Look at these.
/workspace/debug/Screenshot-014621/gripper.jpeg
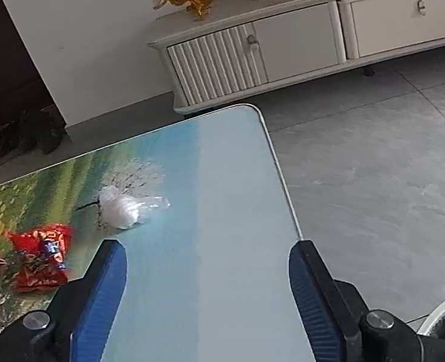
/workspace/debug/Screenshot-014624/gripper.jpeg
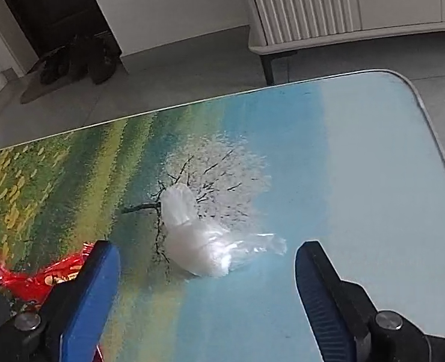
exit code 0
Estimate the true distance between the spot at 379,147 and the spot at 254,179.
9.9 centimetres.
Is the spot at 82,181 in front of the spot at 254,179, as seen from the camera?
No.
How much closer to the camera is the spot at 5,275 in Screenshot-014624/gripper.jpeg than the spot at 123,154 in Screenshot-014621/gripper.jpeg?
24.1 centimetres.
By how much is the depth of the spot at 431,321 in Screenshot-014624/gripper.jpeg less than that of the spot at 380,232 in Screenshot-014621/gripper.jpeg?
65.7 centimetres.
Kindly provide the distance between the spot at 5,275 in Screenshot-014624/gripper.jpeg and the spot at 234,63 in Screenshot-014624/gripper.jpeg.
115.8 centimetres.
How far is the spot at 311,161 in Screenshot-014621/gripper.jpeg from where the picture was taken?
109.1 centimetres.
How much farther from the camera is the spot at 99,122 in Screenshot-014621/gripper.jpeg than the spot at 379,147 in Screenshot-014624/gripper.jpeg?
135.0 centimetres.
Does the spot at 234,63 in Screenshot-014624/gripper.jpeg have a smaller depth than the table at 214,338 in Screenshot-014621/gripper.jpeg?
No.
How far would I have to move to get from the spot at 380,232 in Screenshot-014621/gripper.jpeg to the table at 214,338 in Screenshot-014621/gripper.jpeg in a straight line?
67.7 centimetres.
